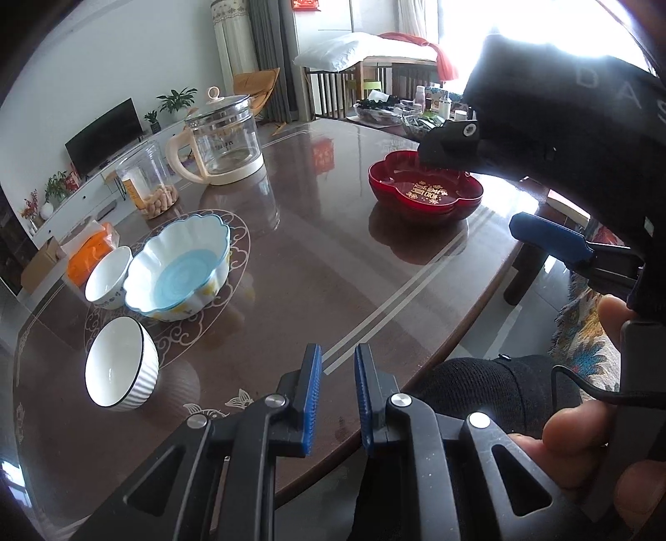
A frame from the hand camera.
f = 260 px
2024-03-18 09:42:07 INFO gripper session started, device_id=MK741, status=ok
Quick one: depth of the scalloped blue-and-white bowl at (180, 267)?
~33.9 cm

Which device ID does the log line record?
MK741

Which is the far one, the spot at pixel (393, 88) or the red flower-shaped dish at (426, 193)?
the spot at pixel (393, 88)

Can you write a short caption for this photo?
A gripper reaching over a dining table

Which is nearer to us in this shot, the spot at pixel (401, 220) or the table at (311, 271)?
the table at (311, 271)

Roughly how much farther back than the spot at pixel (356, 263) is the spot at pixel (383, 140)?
~26.0 cm

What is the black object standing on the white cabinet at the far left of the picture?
A flat-screen TV

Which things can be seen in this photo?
A glossy brown table with bowls, a glass pitcher, a jar and a red dish, plus a gripper, a hand, a television, plants and a chair.

